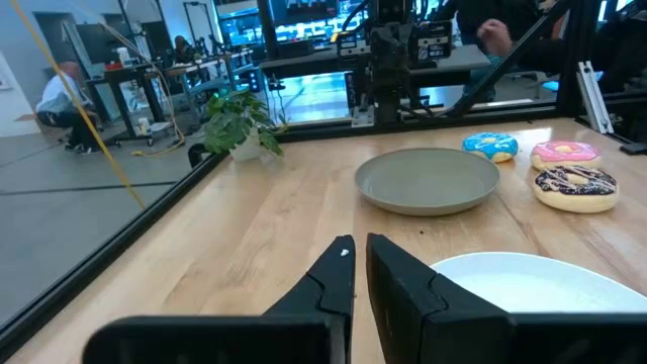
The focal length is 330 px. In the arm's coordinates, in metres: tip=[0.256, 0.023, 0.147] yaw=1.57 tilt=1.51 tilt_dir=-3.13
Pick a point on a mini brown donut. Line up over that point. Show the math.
Mini brown donut: pixel (576, 188)
Spot straight below the gripper: below the picture
Error right in the picture ~ 0.260 m
Error up in the picture ~ 0.244 m
Picture right, in the arm's axes = (cos(yaw), sin(yaw)) = (cos(1.57), sin(1.57)) = (0.001, 1.000)
Picture up, in the arm's axes = (-sin(yaw), cos(yaw)) = (-1.000, 0.001)
Move = error right * picture right + error up * picture up = 0.260 * (0.001, 1.000) + 0.244 * (-1.000, 0.001) = (-0.244, 0.260) m
Goal = tip + move = (0.256, 0.023) + (-0.244, 0.260) = (0.012, 0.283) m
Length of the move = sqrt((-0.244)**2 + 0.260**2) = 0.357 m
Already lined up (within 0.02 m)? 0.357 >= 0.02, so no
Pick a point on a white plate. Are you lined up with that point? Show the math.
White plate: pixel (531, 283)
Spot straight below the gripper: below the picture
Error right in the picture ~ 0.146 m
Error up in the picture ~ 0.126 m
Picture right, in the arm's axes = (cos(yaw), sin(yaw)) = (cos(1.57), sin(1.57)) = (0.001, 1.000)
Picture up, in the arm's axes = (-sin(yaw), cos(yaw)) = (-1.000, 0.001)
Move = error right * picture right + error up * picture up = 0.146 * (0.001, 1.000) + 0.126 * (-1.000, 0.001) = (-0.126, 0.146) m
Goal = tip + move = (0.256, 0.023) + (-0.126, 0.146) = (0.130, 0.169) m
Length of the move = sqrt((-0.126)**2 + 0.146**2) = 0.193 m
Lined up (within 0.02 m)? 0.193 >= 0.02, so no
